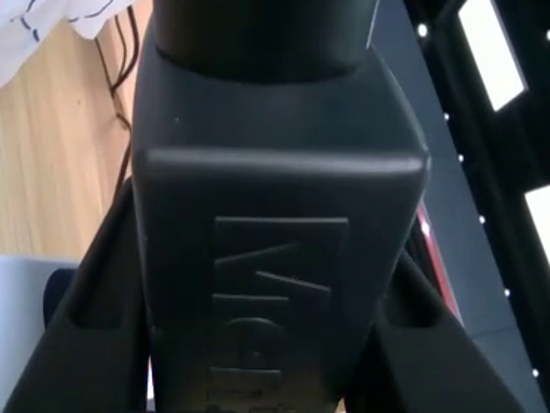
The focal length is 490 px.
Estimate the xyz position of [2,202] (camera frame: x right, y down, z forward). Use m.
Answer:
(-0.126, -0.002, 0.210)

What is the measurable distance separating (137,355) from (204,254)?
0.082 ft

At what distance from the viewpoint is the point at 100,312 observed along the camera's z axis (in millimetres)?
79

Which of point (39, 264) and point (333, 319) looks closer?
point (333, 319)

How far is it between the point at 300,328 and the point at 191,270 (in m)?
0.020

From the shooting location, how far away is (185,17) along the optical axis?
5.9 cm

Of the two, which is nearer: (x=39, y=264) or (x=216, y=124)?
(x=216, y=124)

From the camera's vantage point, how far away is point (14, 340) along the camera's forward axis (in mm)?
96

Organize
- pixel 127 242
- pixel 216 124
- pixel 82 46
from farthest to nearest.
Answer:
1. pixel 82 46
2. pixel 127 242
3. pixel 216 124

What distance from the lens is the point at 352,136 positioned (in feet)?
0.185

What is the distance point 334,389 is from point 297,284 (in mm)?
30

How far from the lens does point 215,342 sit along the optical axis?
0.241 ft

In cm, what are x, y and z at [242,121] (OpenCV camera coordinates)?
(-0.4, -1.0, 5.7)

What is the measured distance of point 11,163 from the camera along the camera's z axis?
22.7cm

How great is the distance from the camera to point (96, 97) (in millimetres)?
417

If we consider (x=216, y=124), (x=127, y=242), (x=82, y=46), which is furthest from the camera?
(x=82, y=46)

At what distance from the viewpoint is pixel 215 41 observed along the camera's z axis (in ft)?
0.194

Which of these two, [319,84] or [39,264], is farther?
[39,264]

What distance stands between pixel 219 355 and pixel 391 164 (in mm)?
41

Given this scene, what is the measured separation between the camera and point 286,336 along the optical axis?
0.074 meters

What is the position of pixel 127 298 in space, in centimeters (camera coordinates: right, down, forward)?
(-2.5, 1.6, 8.1)

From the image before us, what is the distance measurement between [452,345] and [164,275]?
47 mm
